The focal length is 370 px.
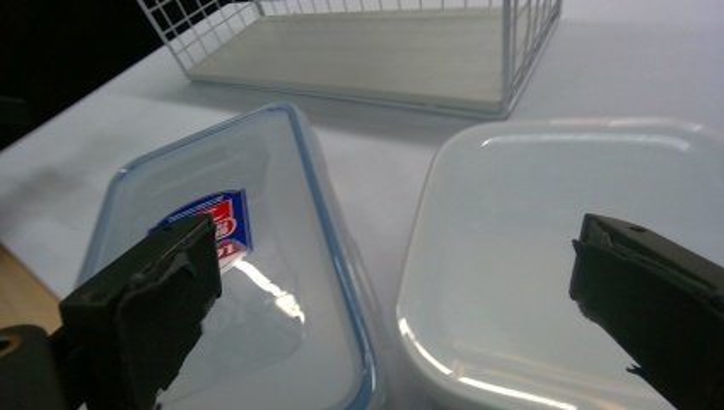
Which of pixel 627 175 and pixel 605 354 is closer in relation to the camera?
pixel 605 354

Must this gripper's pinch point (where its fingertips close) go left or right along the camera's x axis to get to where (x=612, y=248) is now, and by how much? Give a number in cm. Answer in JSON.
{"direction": "right", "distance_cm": 4.2}

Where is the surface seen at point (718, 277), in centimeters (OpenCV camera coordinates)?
(5.9, 1.2, 6.1)

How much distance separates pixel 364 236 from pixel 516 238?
88mm

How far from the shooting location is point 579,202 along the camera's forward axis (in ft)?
0.686

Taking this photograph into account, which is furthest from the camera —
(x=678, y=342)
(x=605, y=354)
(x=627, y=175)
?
(x=627, y=175)

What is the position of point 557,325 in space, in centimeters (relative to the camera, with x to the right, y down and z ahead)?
(9.0, 5.5, 16.9)

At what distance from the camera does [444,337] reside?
0.179 metres

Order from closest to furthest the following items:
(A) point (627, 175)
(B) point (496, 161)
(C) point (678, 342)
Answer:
(C) point (678, 342), (A) point (627, 175), (B) point (496, 161)

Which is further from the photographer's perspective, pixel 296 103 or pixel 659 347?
pixel 296 103

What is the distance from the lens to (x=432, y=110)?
0.295 metres

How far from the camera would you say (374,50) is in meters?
0.364

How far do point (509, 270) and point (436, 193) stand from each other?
0.229 ft

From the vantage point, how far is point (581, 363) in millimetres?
156

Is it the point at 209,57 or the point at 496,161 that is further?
the point at 209,57

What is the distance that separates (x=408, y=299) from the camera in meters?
0.197

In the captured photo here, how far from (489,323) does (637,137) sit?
157mm

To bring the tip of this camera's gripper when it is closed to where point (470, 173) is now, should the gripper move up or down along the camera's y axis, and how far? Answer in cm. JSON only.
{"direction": "up", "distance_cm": 2.7}

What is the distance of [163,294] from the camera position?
68 millimetres

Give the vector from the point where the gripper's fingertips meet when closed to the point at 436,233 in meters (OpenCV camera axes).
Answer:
(0.036, 0.010, 0.108)

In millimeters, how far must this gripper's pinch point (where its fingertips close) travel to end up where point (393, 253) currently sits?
109

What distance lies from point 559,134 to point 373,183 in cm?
13.0

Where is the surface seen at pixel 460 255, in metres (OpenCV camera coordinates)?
(0.055, 0.028, 0.206)

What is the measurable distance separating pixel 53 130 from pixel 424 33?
1.594 feet

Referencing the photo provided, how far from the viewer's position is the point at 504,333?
17.2 cm

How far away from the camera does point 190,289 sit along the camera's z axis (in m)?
0.077

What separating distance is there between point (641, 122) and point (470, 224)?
13.1 cm
